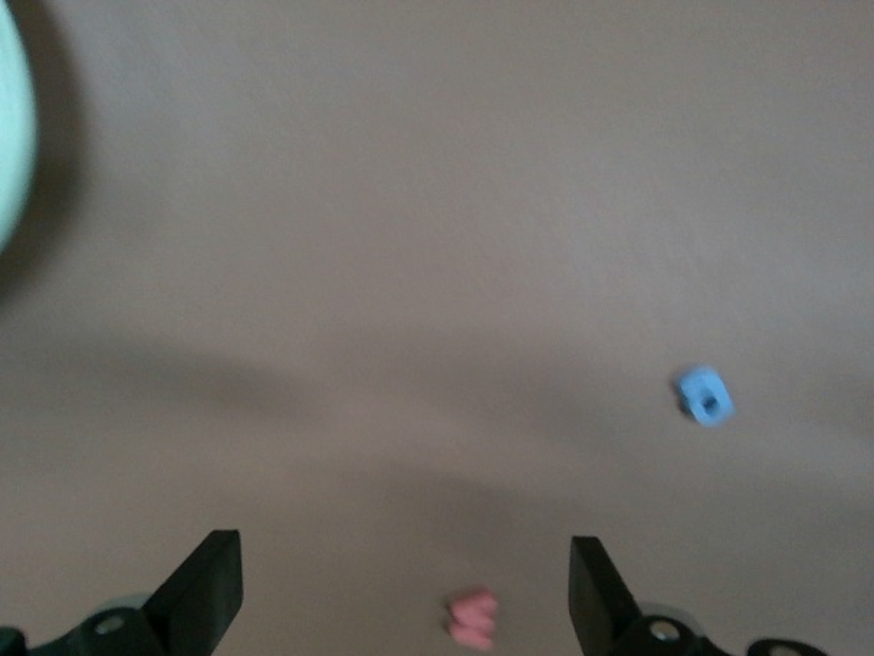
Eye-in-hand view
Input: Does pointing the jaws straight at the green plate at (7, 130) require an upward or a downward shift in the gripper camera image?
Output: up
Input: I need the approach-axis distance from the fingertips to the green plate at (7, 130). (Unit: cm) Leave out the unit.
Output: 8
Input: Is the green plate at (7, 130) located at the right of the gripper, in this picture?
Output: No
